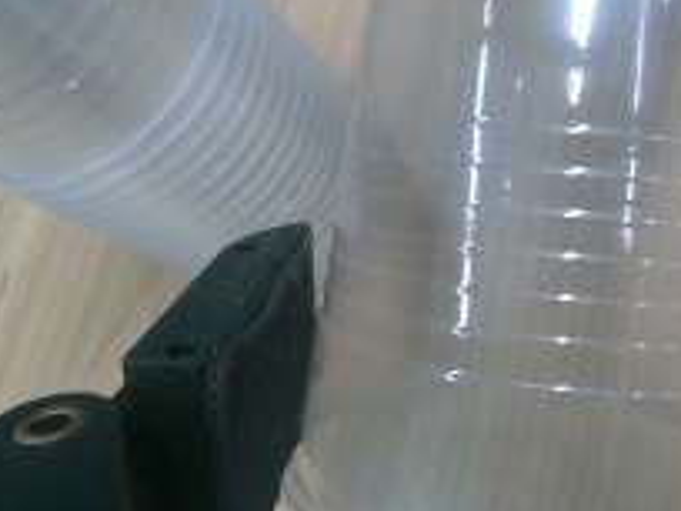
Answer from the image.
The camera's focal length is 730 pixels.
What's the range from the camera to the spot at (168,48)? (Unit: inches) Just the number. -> 5.8
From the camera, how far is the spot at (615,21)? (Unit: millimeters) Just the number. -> 64
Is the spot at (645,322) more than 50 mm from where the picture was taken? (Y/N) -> Y.
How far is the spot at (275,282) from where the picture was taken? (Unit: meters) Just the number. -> 0.092
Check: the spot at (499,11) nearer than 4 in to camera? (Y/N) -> Y.
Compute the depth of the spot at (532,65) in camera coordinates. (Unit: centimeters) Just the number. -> 6.6
